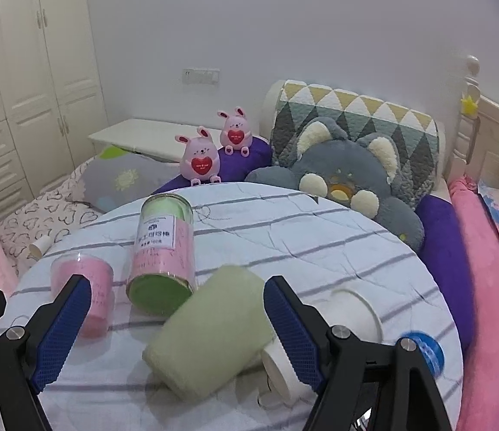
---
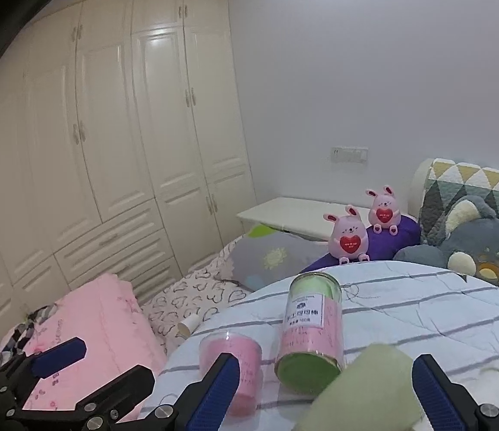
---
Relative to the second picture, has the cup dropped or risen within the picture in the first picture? Risen
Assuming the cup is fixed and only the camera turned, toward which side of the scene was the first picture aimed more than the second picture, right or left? Right
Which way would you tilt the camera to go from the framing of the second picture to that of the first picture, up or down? Down
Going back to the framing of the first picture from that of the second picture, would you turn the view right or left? Right
